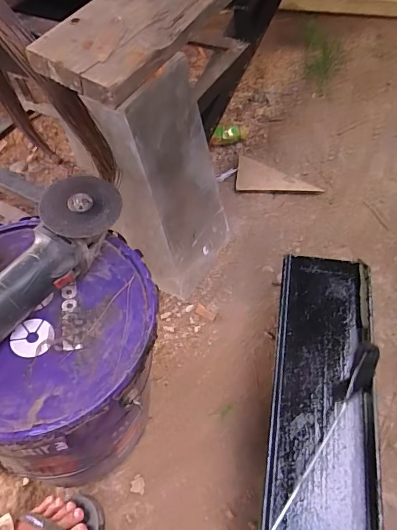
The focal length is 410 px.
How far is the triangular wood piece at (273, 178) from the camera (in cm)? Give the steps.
Endpoints: (235, 188), (323, 189)
Physical size ≈ 24.9 cm
Size in the image = √((323 - 235)² + (189 - 188)²) = 88 px
Distance from the camera = focal length × physical size / size in the image = 410 × 24.9 / 88 = 116.0 cm
